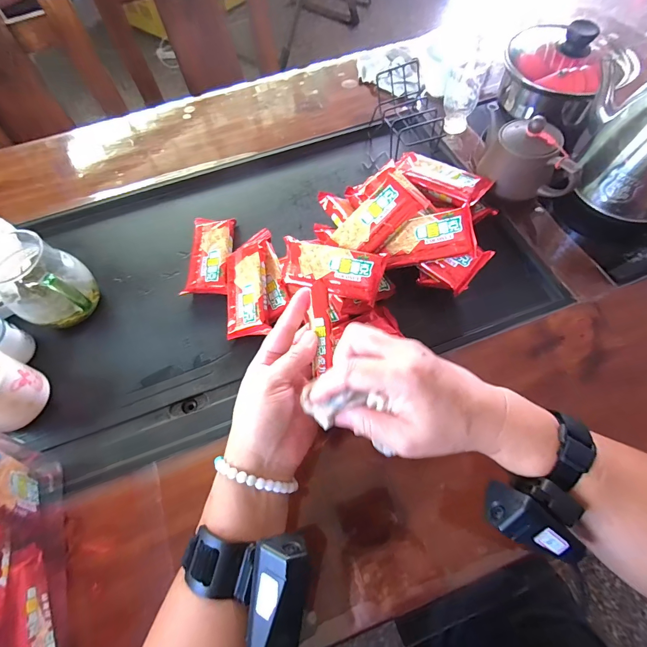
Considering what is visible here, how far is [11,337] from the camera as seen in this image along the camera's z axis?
0.384 metres

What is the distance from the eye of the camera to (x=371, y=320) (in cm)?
40.1

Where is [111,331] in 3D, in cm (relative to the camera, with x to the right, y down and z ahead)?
(-26.2, 1.0, 43.5)

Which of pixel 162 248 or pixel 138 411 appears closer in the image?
pixel 138 411

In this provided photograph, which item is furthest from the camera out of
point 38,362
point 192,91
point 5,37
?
point 192,91

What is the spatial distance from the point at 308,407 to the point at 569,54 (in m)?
0.561

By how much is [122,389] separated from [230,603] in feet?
0.830

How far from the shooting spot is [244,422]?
0.269 metres

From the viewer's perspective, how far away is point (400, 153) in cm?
49.3

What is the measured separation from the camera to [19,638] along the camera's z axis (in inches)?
10.11

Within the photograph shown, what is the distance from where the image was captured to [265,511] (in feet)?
0.862

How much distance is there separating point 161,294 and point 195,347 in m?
0.093

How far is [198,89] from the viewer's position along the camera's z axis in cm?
103.3

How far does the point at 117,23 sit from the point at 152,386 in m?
0.950

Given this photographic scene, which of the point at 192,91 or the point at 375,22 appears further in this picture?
the point at 375,22

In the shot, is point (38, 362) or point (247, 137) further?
point (247, 137)

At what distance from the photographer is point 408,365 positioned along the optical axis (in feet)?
0.795

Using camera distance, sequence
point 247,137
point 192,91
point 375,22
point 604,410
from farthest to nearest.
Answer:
point 375,22
point 192,91
point 247,137
point 604,410

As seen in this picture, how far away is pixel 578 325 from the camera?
38.4cm

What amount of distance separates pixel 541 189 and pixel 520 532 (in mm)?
395

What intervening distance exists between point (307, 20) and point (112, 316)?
8.570 feet

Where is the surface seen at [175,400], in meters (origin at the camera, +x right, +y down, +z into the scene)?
(-0.165, 0.085, 0.393)

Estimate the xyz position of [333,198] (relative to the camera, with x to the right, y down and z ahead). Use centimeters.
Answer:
(1.4, -16.4, 46.2)
